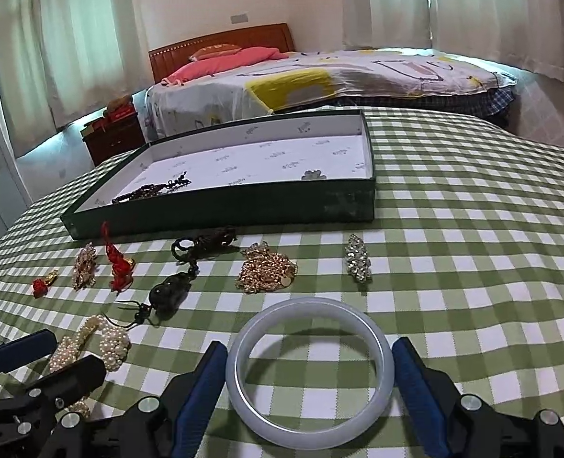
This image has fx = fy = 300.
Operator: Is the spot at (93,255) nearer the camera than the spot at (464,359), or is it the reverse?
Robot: The spot at (464,359)
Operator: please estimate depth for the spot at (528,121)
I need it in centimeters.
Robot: 108.5 centimetres
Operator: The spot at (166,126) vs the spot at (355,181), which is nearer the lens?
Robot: The spot at (355,181)
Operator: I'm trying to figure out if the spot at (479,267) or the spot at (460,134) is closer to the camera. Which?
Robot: The spot at (479,267)
